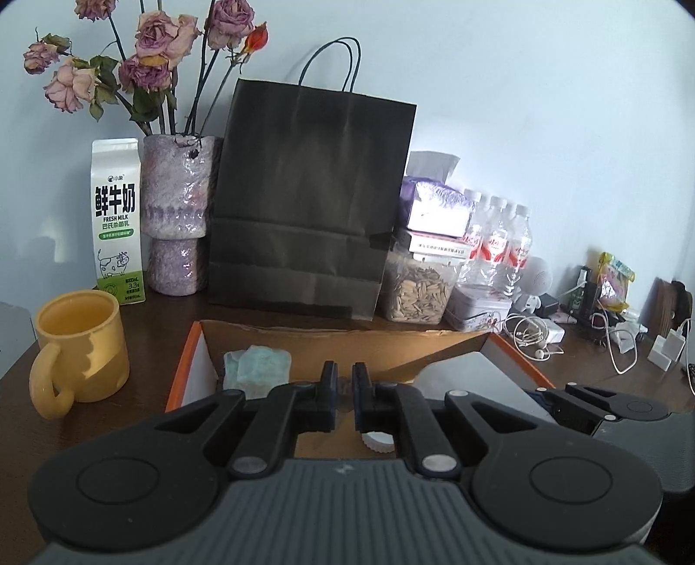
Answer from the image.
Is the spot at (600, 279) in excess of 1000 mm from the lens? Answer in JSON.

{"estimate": false}

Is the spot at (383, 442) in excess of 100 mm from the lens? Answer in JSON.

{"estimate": true}

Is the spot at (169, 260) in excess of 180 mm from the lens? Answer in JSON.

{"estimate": true}

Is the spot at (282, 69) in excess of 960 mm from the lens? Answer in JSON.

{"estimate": false}

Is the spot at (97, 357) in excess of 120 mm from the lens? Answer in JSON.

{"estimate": true}

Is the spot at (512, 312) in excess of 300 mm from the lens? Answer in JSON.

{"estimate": true}

